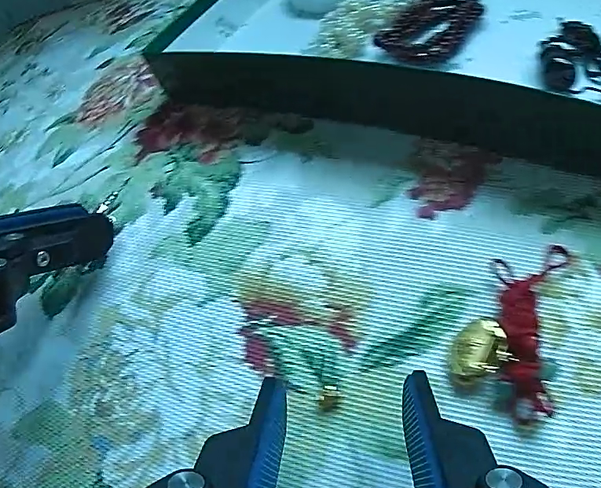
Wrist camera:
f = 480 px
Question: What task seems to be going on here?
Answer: The gripper seems to be about to pick up a small gold item from the flowery cloth, perhaps to sort jewellery into the tray.

Question: ok so the spot at (40, 388) and the gold pendant at (497, 346), which one is further away from the camera in this shot
Reply in plain English.
Answer: The spot at (40, 388) is farther.

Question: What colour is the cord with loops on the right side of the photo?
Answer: The cord is red.

Question: Compute the depth of the spot at (530, 431) in camera coordinates. Reply in plain English.
Answer: Close to 118 mm.

Question: what's the real distance the spot at (538, 324) to the gold pendant at (497, 346)
Reply in plain English.
Answer: ~14 mm

Question: How far does the spot at (538, 324) lie from the point of view of this shot? Reply in plain English.
Answer: Its depth is about 128 mm.

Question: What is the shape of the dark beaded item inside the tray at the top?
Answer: It is a rounded loop.

